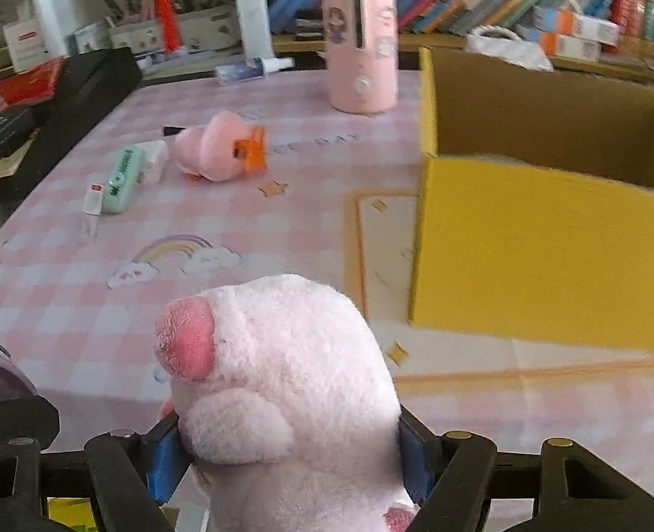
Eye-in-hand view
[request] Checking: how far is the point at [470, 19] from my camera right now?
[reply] 69.4 centimeters.
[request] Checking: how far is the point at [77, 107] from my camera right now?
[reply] 56.4 centimeters.
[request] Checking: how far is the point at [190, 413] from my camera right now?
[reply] 10.0 centimeters.
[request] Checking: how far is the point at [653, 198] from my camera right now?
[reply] 18.9 centimeters.
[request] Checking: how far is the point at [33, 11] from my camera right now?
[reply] 69.7 centimeters.
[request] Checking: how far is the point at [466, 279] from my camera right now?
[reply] 25.0 centimeters.
